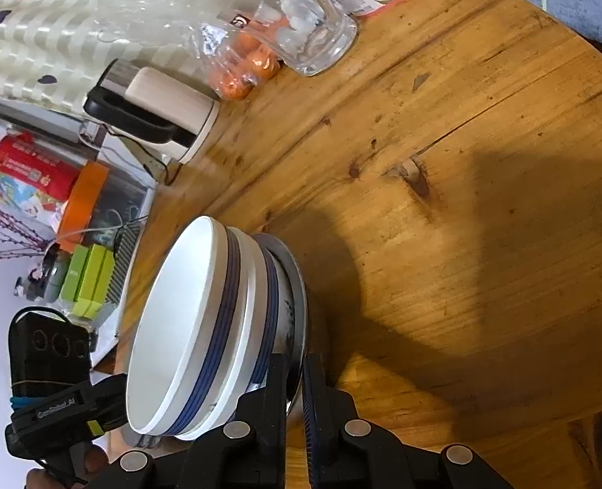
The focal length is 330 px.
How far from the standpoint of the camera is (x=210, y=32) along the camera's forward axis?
396 millimetres

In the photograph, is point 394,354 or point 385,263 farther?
point 385,263

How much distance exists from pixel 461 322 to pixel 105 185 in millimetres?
977

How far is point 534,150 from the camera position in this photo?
0.377 ft

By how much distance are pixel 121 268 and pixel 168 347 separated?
0.660 meters

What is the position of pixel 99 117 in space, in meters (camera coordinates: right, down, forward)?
(-0.318, -0.215, 0.430)

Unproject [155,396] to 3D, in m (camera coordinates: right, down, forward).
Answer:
(-0.076, 0.079, 0.147)

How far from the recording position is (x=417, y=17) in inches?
8.51

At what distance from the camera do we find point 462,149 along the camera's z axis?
0.482 feet

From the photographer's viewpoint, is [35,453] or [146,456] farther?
[35,453]

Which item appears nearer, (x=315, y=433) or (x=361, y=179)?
(x=315, y=433)

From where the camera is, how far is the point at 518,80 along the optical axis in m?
0.130

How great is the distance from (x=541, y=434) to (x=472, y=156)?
12.4 cm

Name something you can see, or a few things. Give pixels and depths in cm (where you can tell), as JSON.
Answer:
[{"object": "black handle", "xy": [131, 117], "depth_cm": 45.5}, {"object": "nested bowls", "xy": [185, 321]}]

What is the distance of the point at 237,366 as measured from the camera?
11.3 cm

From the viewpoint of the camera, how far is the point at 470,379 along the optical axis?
10.5cm

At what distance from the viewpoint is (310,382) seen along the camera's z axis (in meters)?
0.097

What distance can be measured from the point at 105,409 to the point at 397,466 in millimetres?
198
